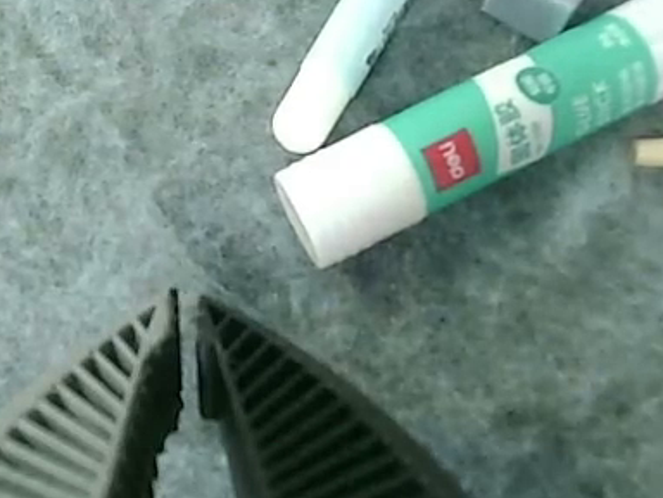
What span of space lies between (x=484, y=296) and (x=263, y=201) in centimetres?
5.0

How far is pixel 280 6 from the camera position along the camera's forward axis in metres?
0.175

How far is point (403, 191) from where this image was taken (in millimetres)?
146

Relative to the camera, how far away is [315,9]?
175 mm

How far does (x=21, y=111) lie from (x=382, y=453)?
121 millimetres

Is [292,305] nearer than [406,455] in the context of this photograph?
No

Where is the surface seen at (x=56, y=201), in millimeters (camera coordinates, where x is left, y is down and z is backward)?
(61, -10, -168)

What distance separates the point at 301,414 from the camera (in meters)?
0.104

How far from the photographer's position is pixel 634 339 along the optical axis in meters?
0.159

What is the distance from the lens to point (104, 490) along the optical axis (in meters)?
0.088

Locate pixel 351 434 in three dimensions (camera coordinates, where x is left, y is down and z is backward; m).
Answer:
(-0.002, 0.024, -0.100)

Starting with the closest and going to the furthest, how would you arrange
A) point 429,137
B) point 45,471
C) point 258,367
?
point 45,471 → point 258,367 → point 429,137

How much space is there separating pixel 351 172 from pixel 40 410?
71 mm

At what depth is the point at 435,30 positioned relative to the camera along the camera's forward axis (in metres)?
0.173

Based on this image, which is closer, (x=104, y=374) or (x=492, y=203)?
(x=104, y=374)

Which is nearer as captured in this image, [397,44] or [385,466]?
[385,466]

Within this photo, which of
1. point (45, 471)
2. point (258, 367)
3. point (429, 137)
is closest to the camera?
point (45, 471)

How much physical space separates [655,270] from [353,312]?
0.060 metres

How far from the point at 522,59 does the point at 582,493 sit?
0.273 feet

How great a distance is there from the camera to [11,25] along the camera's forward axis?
0.579ft

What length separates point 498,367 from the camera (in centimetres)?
15.8

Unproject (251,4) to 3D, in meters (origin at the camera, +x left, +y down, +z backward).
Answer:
(0.018, -0.056, -0.176)

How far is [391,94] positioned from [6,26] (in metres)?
0.091
